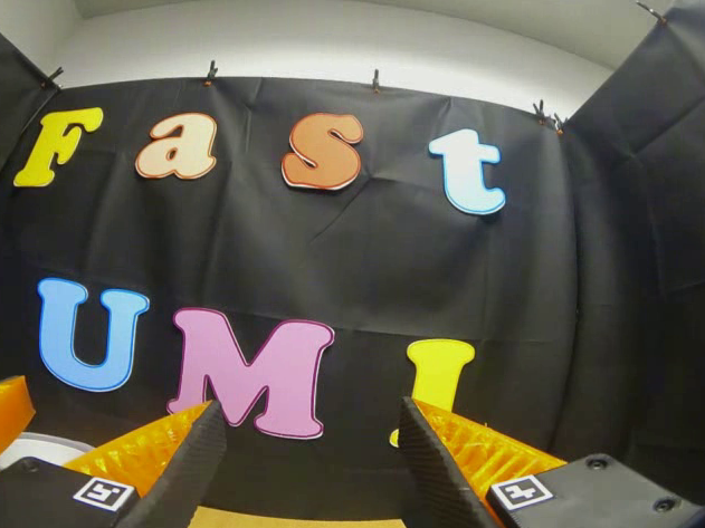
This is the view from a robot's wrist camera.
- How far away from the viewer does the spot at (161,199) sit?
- 73.4 cm.
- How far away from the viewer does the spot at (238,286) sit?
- 74.6 cm.
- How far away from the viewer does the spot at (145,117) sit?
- 77.7 cm.
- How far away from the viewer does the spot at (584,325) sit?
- 73.7 cm.
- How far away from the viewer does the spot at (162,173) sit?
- 74.7 cm.
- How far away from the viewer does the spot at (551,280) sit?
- 78.1 cm.
